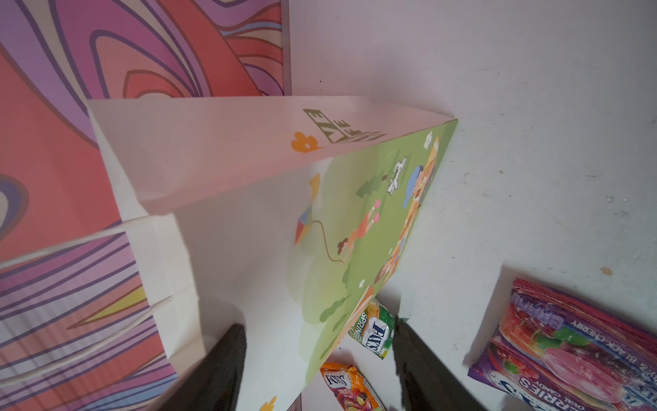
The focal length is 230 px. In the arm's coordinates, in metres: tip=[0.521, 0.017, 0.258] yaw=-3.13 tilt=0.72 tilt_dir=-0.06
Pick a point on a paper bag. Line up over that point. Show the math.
Paper bag: pixel (291, 183)
Going straight down, the gripper lands at: (450, 182)
Offset right in the picture: about -0.019 m
Offset up in the picture: about 0.055 m
Picture right, in the arm's axes = (cos(yaw), sin(yaw)) = (cos(-3.13), sin(-3.13)) = (-1.000, -0.012)
Picture up, in the arm's axes = (-sin(yaw), cos(yaw)) = (0.012, -1.000)
Move = offset right * picture right + offset up * picture up = -0.019 * (-1.000, -0.012) + 0.055 * (0.012, -1.000) = (0.020, -0.055) m
Goal = tip + move = (0.521, 0.017) + (0.020, -0.055) = (0.541, -0.038) m
Distance to move = sqrt(0.020^2 + (-0.055)^2) = 0.059 m
Lined up before moving (within 0.02 m)? 0.059 >= 0.02, so no
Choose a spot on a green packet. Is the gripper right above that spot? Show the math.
Green packet: pixel (373, 330)
Going straight down, the gripper lands at: (450, 182)
Offset right in the picture: about -0.051 m
Offset up in the picture: about -0.227 m
Picture right, in the arm's axes = (cos(yaw), sin(yaw)) = (cos(-3.13), sin(-3.13)) = (-1.000, -0.012)
Picture up, in the arm's axes = (-sin(yaw), cos(yaw)) = (0.012, -1.000)
Move = offset right * picture right + offset up * picture up = -0.051 * (-1.000, -0.012) + (-0.227) * (0.012, -1.000) = (0.048, 0.228) m
Goal = tip + move = (0.521, 0.017) + (0.048, 0.228) = (0.569, 0.245) m
Distance to move = sqrt(0.048^2 + 0.228^2) = 0.233 m
Lined up (within 0.02 m)? 0.233 >= 0.02, so no
